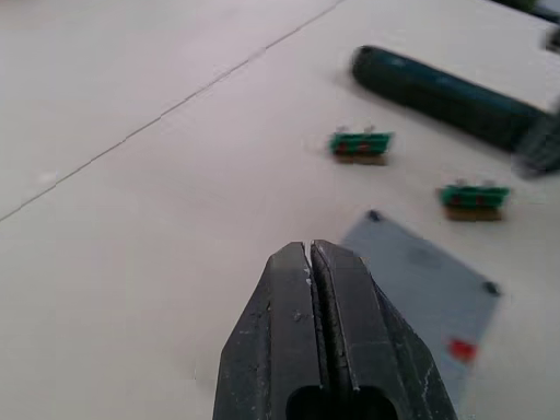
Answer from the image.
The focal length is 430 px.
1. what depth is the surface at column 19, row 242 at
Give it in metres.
The depth is 0.238 m.
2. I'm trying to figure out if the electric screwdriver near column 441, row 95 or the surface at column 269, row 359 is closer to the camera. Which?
The surface at column 269, row 359, by the look of it.
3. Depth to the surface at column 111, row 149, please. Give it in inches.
Close to 11.9 in.
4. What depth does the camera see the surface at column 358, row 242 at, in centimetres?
Estimated at 20.3 cm.
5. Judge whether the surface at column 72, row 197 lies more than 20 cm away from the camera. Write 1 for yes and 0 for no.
1
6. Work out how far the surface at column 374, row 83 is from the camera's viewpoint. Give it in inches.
Depth: 15.4 in.
